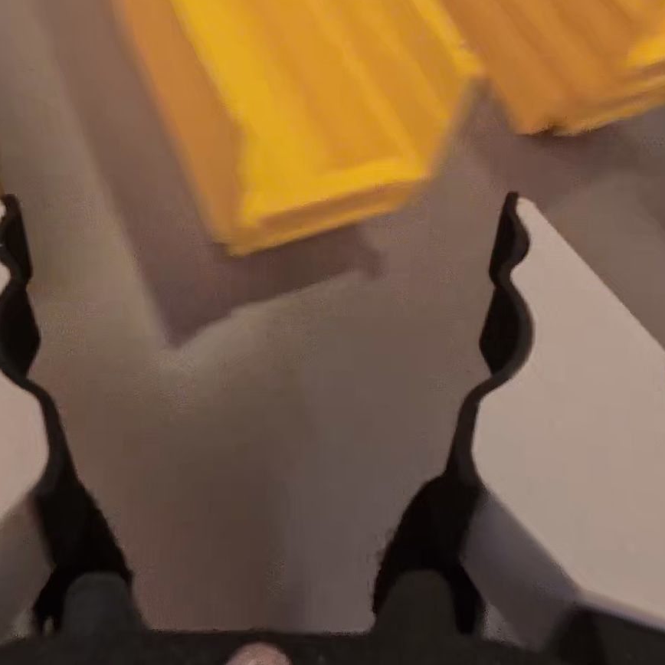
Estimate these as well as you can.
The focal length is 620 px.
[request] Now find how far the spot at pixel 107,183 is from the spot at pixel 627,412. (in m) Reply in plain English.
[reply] 0.263m
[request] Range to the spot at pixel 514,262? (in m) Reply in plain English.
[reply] The depth is 0.117m.
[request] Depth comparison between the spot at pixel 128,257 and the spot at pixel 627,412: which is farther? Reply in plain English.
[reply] The spot at pixel 128,257 is farther.
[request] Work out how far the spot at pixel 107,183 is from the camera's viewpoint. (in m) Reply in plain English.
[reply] About 0.286m.
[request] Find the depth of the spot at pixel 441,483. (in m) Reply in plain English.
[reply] 0.287m, roughly.
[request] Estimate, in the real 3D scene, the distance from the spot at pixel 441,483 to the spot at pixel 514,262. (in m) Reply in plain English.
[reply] Roughly 0.187m.
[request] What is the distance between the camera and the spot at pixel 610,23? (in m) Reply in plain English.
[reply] It's about 0.311m away.
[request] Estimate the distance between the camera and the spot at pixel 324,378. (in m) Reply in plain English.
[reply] About 0.288m.
